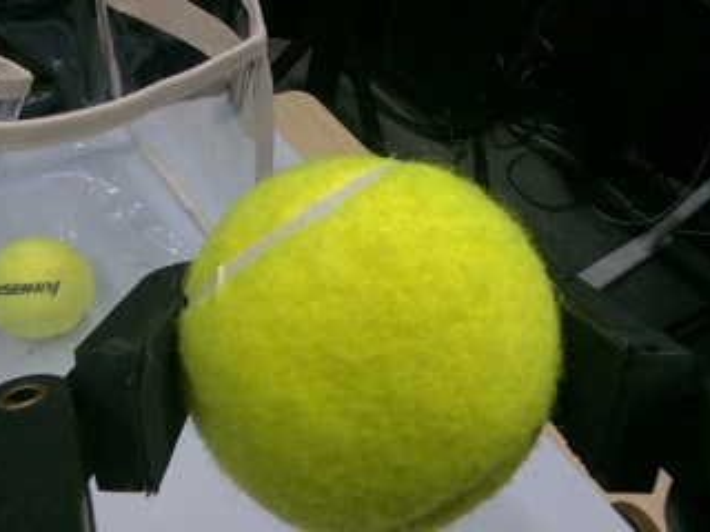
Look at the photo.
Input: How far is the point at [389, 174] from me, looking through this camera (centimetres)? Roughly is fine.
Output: Around 8 centimetres.
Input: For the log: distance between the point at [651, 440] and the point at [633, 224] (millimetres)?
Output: 1731 millimetres or so.
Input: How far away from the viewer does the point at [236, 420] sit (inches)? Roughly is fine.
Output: 3 inches.
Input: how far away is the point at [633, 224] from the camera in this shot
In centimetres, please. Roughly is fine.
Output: I'd say 159 centimetres.
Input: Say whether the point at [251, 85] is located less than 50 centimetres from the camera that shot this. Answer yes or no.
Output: yes
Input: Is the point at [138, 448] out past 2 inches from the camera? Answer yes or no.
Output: yes
